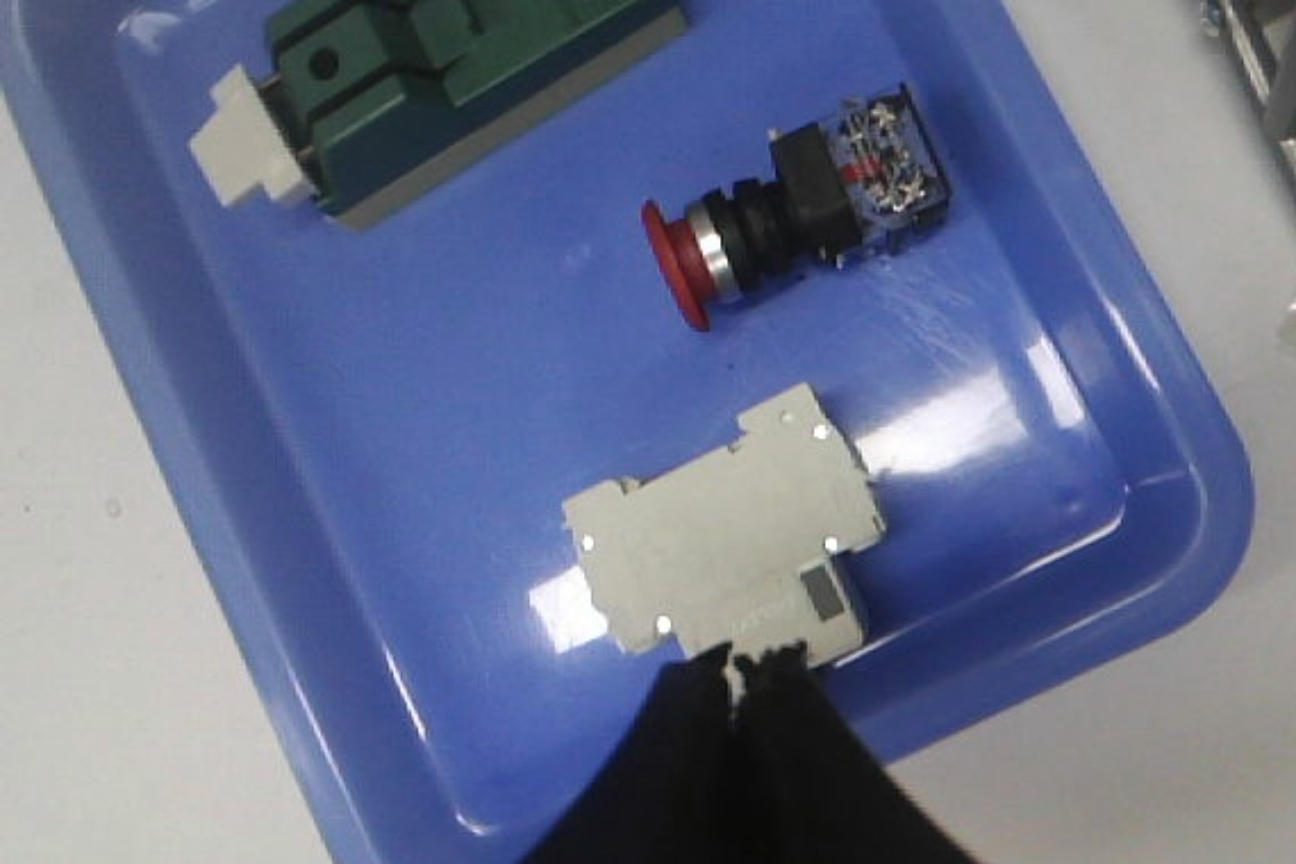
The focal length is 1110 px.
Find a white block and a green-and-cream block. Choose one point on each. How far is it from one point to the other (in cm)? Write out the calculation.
White block: at (721, 535), depth ≈ 28.6 cm
Green-and-cream block: at (430, 71), depth ≈ 30.1 cm
Offset in the image plane ≈ 14.6 cm
Depth offset = 30.1 - 28.6 = 1.5 cm
Total distance = sqrt(offset in the image plane^2 + depth offset^2) = sqrt(14.6^2 + 1.5^2) = 14.7 cm
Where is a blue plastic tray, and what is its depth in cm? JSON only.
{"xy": [408, 460], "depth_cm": 34.0}
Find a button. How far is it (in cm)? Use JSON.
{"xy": [796, 205], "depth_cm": 28.5}
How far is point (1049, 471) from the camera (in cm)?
30.3
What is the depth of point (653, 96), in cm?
32.8
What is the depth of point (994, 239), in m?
0.308
